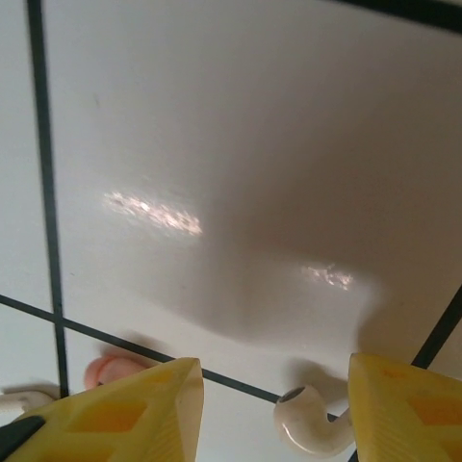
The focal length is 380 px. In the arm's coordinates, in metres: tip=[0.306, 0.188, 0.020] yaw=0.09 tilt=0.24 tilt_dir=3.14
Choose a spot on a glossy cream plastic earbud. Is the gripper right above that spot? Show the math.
Glossy cream plastic earbud: pixel (306, 423)
Going straight down, the gripper lands at: (280, 351)
Gap right in the picture ≈ 0.009 m
Gap up in the picture ≈ -0.015 m
Picture right, in the arm's axes = (cos(yaw), sin(yaw)) = (cos(0.09), sin(0.09)) = (0.996, 0.090)
Picture up, in the arm's axes = (-sin(yaw), cos(yaw)) = (-0.090, 0.996)
Move = gap right × picture right + gap up × picture up = 0.009 × (0.996, 0.090) + (-0.015) × (-0.090, 0.996) = (0.010, -0.014) m
New position = tip + move = (0.306, 0.188) + (0.010, -0.014) = (0.316, 0.174) m
Distance to move = √(0.010² + (-0.014)²) = 0.017 m
Lined up (within 0.02 m)? 0.017 < 0.02, so yes
